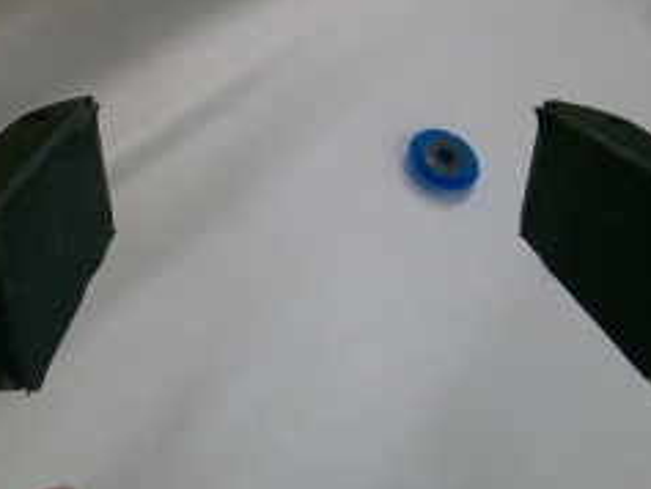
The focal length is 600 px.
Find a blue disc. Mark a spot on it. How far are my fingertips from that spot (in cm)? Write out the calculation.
Where the fingertips would meet: pixel (309, 164), depth: about 10.8 cm
Blue disc: pixel (443, 157), depth: about 23.5 cm
Forward = object depth - fingertip depth = 23.5 - 10.8 = 12.7 cm
Right of the fingertips: about 5.9 cm
Down from the fingertips: about -0.8 cm
Straight-line distance = sqrt(forward^2 + right^2 + down^2) = sqrt(12.7^2 + 5.9^2 + (-0.8)^2) = 14.0 cm
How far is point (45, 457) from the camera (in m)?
0.16
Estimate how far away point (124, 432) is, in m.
0.17
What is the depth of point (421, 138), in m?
0.23
